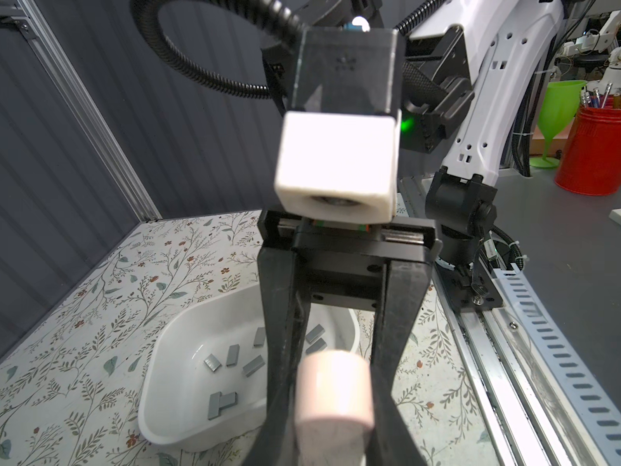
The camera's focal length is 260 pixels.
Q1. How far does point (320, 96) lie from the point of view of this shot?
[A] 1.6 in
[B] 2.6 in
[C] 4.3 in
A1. B

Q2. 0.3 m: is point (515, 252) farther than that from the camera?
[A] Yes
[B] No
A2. A

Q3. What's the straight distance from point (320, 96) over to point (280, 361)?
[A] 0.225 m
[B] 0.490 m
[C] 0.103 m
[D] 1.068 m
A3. C

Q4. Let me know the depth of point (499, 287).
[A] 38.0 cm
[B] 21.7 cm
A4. A

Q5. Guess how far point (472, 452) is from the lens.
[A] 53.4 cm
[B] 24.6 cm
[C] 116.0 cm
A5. B

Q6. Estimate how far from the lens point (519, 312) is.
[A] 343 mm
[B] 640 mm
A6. A

